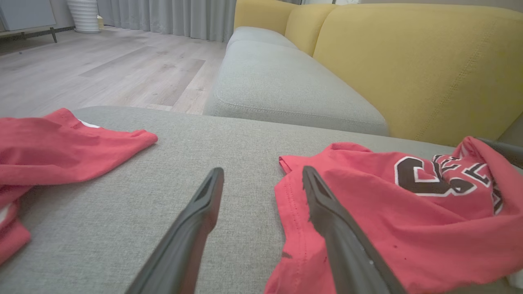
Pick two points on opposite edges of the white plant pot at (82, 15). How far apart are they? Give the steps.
Physical size ≈ 28.1 cm
Edges: (72, 17), (96, 14)
Apparent size = √((96 - 72)² + (17 - 14)²) = 24 px
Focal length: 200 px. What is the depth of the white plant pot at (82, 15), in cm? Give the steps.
Depth = focal length × physical size / apparent size = 200 × 28.1 / 24 = 234.2 cm
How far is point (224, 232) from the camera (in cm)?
17.4
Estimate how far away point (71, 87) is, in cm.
114.9
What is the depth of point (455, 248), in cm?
15.6
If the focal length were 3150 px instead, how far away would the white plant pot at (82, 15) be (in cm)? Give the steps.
Depth = focal length × physical size / apparent size = 3150 × 28.1 / 24 = 3688.1 cm
